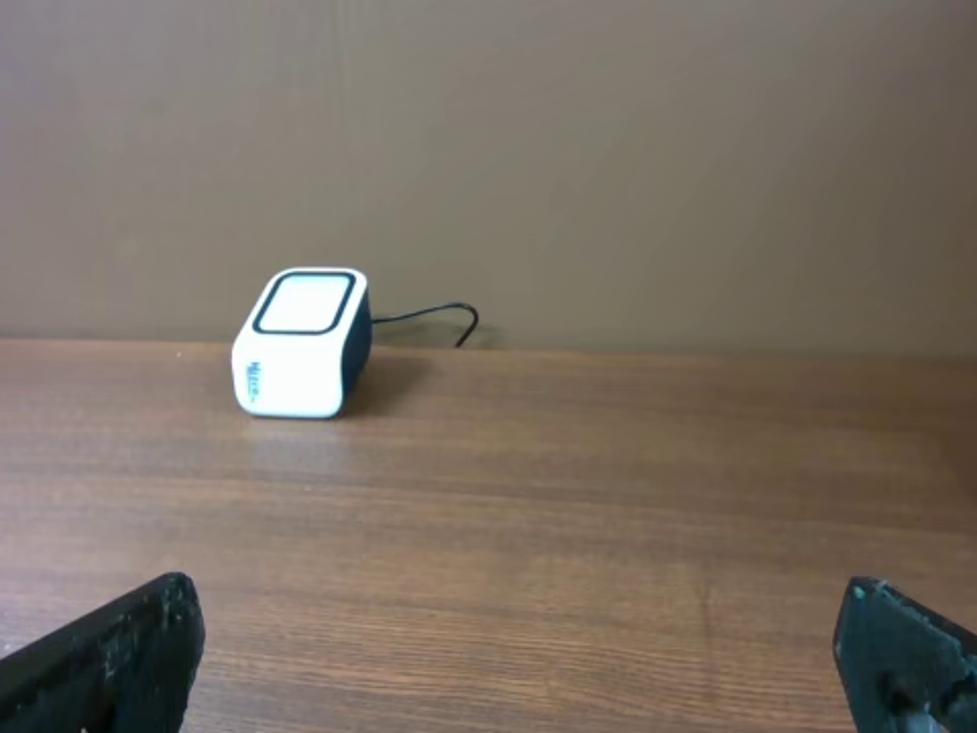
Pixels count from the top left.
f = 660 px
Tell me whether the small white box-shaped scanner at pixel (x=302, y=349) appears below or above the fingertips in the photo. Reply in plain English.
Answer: In the photo, the small white box-shaped scanner at pixel (x=302, y=349) is above the fingertips.
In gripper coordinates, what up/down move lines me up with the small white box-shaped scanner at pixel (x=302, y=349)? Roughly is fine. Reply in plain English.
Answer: The TCP, moving up or down in the gripper frame to center on the small white box-shaped scanner at pixel (x=302, y=349), needs to go 13 centimetres down.
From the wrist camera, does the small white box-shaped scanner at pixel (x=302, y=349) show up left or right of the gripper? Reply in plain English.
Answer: To center on the small white box-shaped scanner at pixel (x=302, y=349), the arm must translate left.
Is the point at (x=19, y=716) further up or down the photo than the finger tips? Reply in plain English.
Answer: In the photo, the point at (x=19, y=716) appears further down.
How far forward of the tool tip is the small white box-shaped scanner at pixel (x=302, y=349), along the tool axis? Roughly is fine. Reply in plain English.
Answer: The approach depth from the fingertips to the small white box-shaped scanner at pixel (x=302, y=349) is about 39 centimetres.
